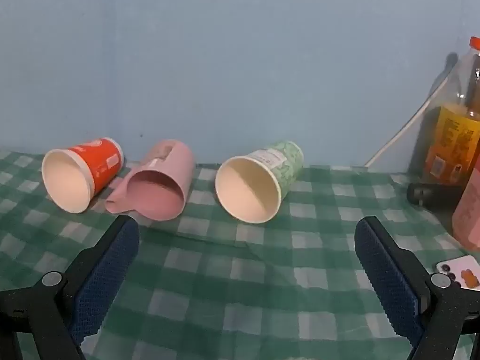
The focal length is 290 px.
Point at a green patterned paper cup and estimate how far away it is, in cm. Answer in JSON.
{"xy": [253, 184], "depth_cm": 38.1}
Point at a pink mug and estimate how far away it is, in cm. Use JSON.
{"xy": [154, 190], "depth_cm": 37.5}
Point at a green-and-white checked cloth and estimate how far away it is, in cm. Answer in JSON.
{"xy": [237, 334], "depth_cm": 21.4}
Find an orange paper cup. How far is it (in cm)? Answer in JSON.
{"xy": [83, 160], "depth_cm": 31.9}
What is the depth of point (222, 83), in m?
0.417
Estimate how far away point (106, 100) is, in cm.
41.9
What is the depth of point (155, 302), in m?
0.235
